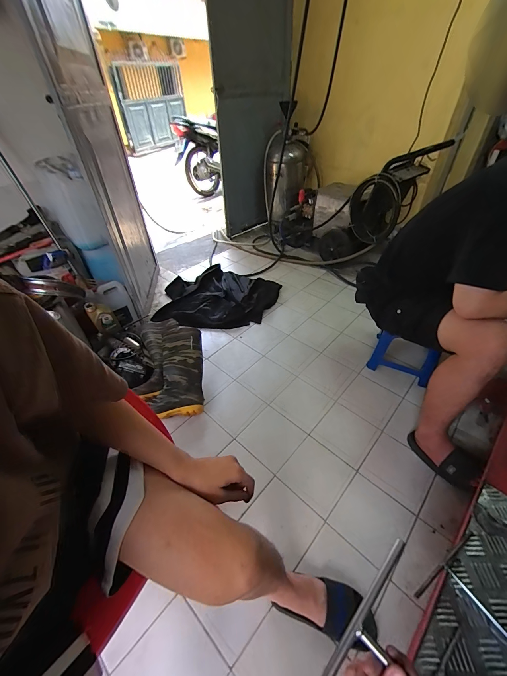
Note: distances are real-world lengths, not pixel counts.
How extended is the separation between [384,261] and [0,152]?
1.754 meters

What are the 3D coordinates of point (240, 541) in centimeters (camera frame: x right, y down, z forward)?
(-1.7, 28.1, 38.6)

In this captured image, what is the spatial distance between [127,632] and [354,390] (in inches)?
40.17

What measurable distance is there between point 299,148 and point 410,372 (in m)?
1.878

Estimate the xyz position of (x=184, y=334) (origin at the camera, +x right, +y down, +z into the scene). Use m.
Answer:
(-0.291, -0.014, 1.176)

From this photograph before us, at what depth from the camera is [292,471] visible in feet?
3.110

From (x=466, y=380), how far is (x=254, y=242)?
1.898 meters

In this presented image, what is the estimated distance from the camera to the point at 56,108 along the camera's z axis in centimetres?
94.7

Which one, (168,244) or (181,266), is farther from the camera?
(168,244)

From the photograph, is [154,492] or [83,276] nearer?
[154,492]

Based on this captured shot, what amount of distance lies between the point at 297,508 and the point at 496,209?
3.239 feet

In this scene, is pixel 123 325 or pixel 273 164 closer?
pixel 123 325

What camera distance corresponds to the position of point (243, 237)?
245.4 cm

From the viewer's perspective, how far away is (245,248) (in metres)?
2.234

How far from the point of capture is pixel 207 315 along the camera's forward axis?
153.4 centimetres

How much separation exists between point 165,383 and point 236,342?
0.451 m

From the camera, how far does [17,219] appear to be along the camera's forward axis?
1386mm

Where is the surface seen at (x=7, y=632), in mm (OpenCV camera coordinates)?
(-223, 267, 253)

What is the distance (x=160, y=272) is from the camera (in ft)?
6.426

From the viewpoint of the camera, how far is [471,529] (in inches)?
21.62

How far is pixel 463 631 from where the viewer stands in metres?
0.446

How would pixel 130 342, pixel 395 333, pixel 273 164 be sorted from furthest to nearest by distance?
pixel 273 164
pixel 130 342
pixel 395 333

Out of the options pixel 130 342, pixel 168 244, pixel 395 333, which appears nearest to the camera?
pixel 395 333
